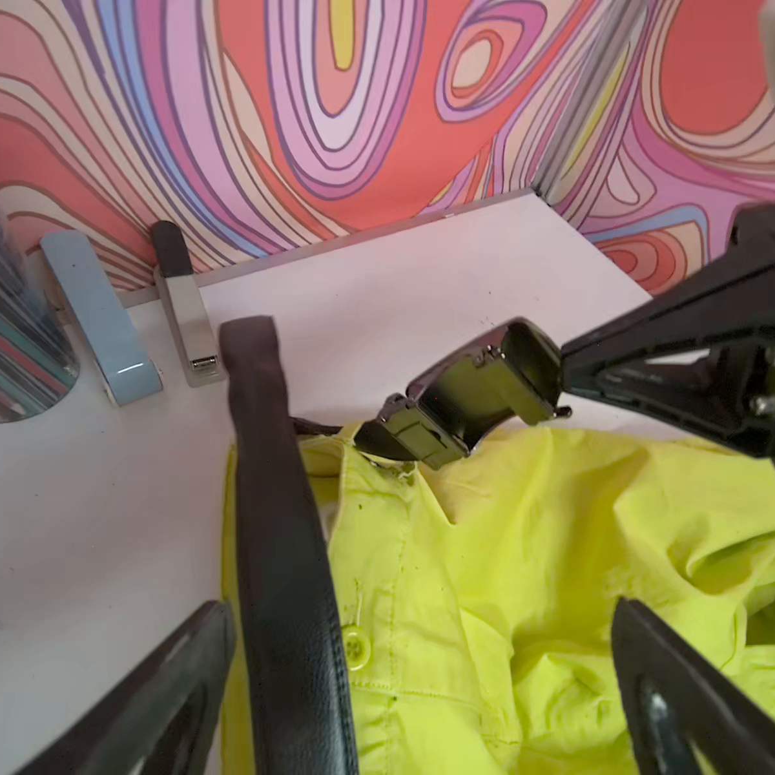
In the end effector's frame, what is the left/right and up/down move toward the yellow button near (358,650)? Left: 2.4 cm, down: 7.9 cm
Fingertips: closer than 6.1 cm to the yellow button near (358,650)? No
